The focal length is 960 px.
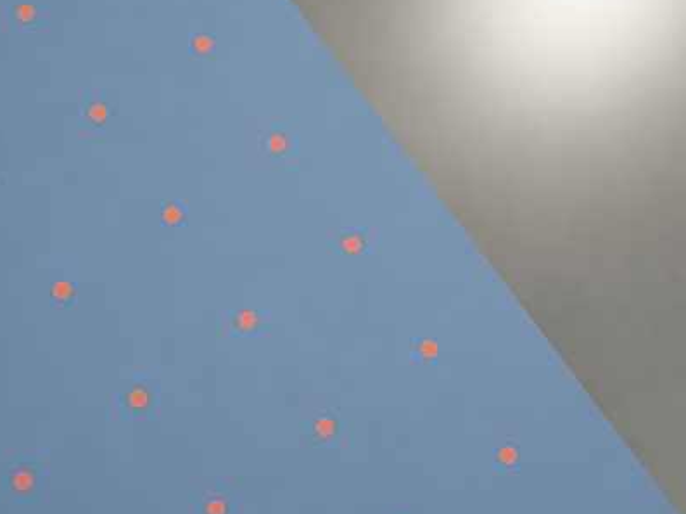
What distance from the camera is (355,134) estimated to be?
8.29 inches

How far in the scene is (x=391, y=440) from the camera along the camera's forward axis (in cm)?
20.0

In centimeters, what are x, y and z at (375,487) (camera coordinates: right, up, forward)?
(0.7, -4.7, 19.8)

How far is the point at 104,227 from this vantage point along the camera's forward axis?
7.93 inches

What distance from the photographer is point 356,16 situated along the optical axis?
0.977m

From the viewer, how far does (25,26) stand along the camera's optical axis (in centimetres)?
20.7

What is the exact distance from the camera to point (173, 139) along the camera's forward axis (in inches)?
8.12

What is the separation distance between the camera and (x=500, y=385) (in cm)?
20.4

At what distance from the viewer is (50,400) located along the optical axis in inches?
7.65

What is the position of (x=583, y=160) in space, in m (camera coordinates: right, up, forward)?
(0.244, 0.098, 0.976)

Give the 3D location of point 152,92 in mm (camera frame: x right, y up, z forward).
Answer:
(-41, 36, 208)

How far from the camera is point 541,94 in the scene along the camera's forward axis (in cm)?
98.3
